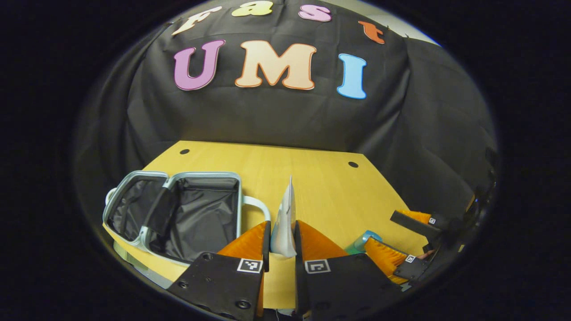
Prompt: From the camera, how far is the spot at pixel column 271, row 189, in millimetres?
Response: The distance from the camera to the spot at pixel column 271, row 189 is 452 millimetres.

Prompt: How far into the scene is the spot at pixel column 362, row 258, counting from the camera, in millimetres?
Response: Judging by eye, the spot at pixel column 362, row 258 is 59 millimetres from the camera.

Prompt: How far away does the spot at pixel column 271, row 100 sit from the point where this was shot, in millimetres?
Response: The spot at pixel column 271, row 100 has a depth from the camera of 582 millimetres.

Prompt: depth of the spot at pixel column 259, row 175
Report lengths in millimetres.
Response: The distance from the camera to the spot at pixel column 259, row 175 is 509 millimetres.

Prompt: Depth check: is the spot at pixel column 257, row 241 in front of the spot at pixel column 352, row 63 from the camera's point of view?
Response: yes

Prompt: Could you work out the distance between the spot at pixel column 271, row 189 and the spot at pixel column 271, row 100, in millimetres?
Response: The estimated distance from the spot at pixel column 271, row 100 to the spot at pixel column 271, row 189 is 433 millimetres.

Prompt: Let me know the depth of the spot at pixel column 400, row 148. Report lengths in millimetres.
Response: In this image, the depth of the spot at pixel column 400, row 148 is roughly 593 millimetres.

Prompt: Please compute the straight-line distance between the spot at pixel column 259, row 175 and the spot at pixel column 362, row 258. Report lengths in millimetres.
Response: Straight-line distance, the spot at pixel column 259, row 175 to the spot at pixel column 362, row 258: 472 millimetres.

